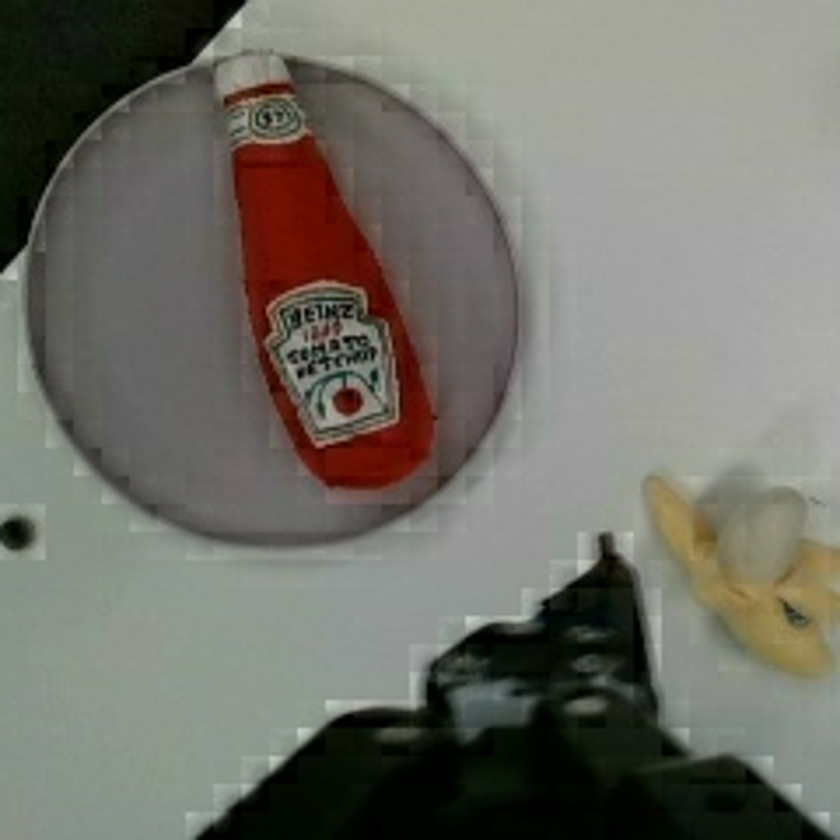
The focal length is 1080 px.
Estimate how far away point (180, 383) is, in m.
0.531
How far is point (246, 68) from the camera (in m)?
0.515
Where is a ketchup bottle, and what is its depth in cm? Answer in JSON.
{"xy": [337, 358], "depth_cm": 50.1}
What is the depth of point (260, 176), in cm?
50.7
